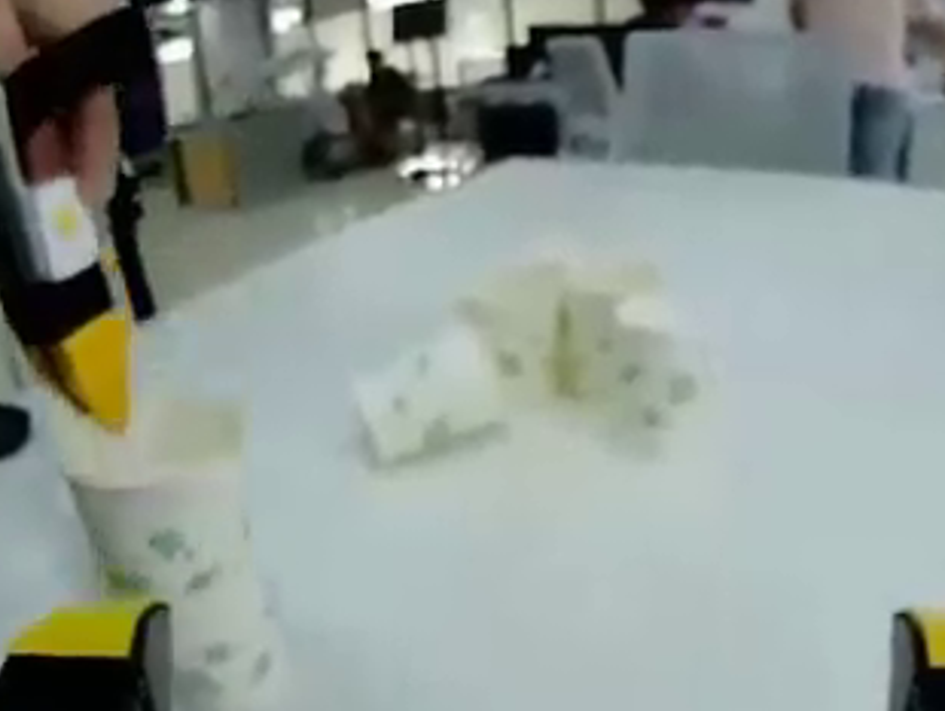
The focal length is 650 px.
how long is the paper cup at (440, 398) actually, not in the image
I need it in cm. 8.5
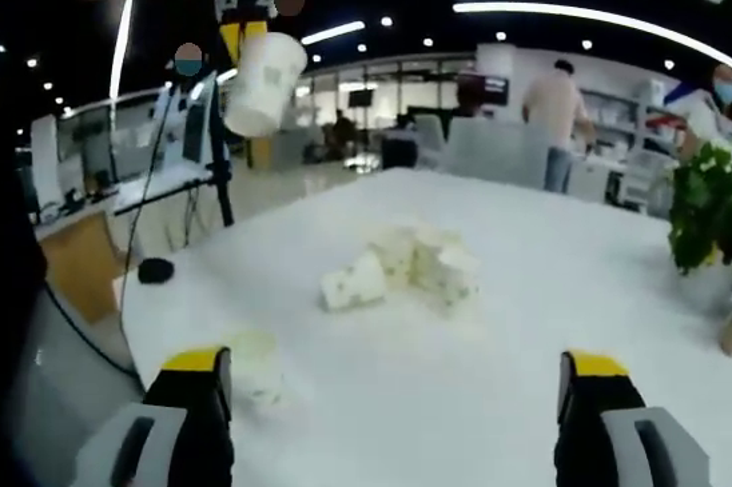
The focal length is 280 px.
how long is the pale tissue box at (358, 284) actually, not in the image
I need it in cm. 8.5
